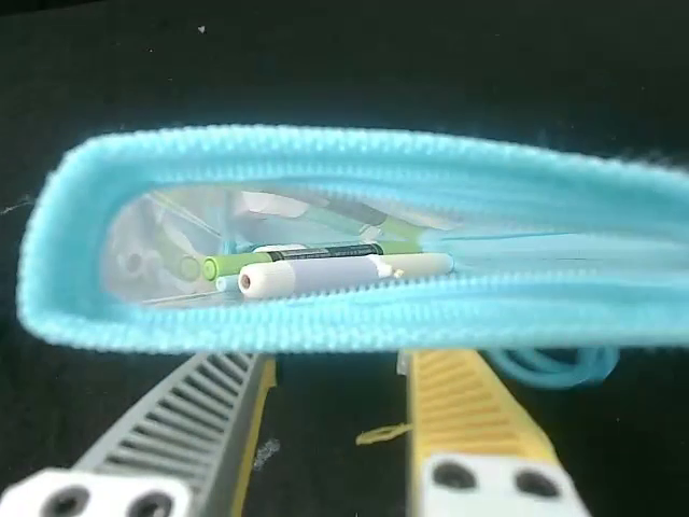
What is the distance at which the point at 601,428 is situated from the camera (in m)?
0.244

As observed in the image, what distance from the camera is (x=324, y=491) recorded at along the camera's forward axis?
25.6 cm

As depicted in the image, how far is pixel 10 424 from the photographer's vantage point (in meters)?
0.312

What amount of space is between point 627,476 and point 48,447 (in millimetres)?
324

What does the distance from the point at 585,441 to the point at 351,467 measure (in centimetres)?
11.9

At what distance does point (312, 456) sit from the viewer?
0.267 m

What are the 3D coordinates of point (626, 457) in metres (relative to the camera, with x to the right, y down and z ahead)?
(0.139, 0.097, 0.240)

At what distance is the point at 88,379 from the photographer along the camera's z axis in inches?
12.55

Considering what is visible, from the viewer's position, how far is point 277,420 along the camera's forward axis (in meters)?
0.281

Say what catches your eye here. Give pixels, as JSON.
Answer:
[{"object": "white marker", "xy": [322, 270]}]

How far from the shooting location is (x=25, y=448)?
30.2 centimetres

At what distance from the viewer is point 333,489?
256 mm

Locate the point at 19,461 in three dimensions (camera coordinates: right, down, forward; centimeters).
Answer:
(-19.9, 12.4, 29.8)
